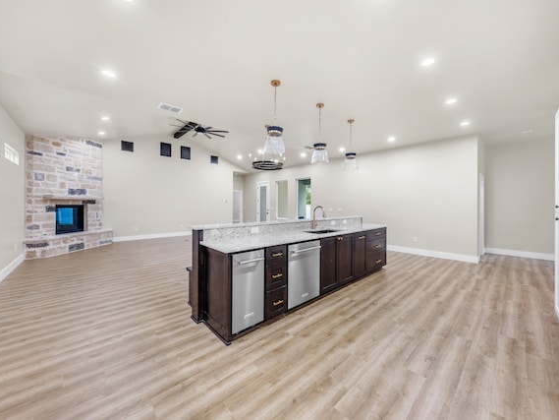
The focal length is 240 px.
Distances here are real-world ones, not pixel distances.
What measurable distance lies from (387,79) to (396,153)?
405 centimetres

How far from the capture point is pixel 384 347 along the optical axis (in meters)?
2.19

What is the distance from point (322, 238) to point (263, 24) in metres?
2.51

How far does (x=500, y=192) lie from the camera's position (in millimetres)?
5929

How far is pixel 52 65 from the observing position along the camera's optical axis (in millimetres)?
2971

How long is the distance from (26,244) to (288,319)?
21.9 ft

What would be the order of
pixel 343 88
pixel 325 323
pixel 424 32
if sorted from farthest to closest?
pixel 343 88 > pixel 325 323 > pixel 424 32

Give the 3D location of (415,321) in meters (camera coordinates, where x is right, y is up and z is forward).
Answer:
(1.59, -1.30, 2.66)

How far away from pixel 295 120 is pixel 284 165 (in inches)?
219

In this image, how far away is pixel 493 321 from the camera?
2.62m

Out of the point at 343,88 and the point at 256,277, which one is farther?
the point at 343,88

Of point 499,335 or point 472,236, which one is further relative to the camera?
point 472,236

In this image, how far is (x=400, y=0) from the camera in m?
1.79

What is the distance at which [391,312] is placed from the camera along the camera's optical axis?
2.89 meters

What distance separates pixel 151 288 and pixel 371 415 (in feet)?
11.4

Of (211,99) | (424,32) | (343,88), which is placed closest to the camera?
(424,32)

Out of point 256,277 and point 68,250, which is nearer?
point 256,277

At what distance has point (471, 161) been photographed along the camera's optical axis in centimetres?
517

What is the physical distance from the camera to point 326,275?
3.40 metres

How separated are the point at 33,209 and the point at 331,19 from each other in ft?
25.8

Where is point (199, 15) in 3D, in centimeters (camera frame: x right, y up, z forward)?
(-68, 168, 209)

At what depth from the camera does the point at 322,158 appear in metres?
3.80

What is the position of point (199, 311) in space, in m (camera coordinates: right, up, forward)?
(-0.89, -1.15, 2.73)
